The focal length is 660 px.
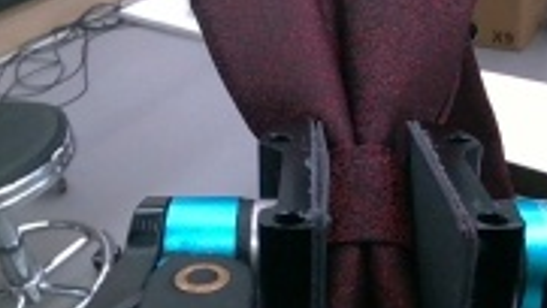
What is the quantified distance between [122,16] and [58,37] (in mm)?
248

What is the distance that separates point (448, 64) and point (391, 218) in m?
0.035

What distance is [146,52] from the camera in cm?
227.2

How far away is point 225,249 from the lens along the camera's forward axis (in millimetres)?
86

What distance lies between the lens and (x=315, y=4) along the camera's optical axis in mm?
116

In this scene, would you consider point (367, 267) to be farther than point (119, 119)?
No

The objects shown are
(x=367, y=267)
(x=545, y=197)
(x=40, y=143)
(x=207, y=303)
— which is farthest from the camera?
(x=40, y=143)

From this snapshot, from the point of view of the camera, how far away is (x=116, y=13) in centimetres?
258.2

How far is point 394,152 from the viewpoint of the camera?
11.3 cm

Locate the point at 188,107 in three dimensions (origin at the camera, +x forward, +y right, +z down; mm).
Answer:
(1903, -241, -135)

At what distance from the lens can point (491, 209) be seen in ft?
0.260

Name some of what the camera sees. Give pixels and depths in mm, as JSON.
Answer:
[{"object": "dark red necktie", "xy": [346, 43], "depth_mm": 119}]

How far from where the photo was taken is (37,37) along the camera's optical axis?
2.479m

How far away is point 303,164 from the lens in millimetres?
92

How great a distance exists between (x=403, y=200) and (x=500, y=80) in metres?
0.472

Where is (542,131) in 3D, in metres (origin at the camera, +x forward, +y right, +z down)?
(0.463, 0.193, -0.016)

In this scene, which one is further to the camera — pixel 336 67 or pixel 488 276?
pixel 336 67

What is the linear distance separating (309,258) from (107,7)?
2706 mm
